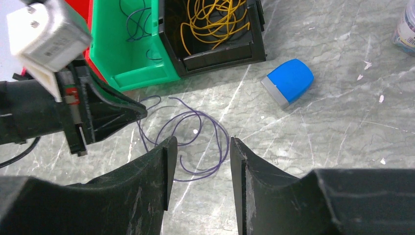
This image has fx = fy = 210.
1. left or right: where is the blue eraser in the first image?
Right.
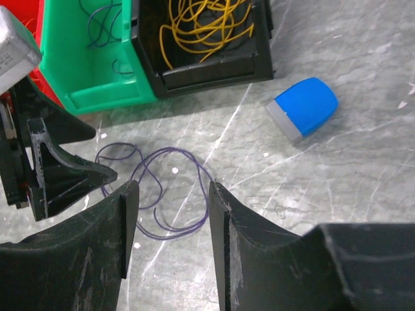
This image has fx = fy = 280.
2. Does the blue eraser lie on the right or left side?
Right.
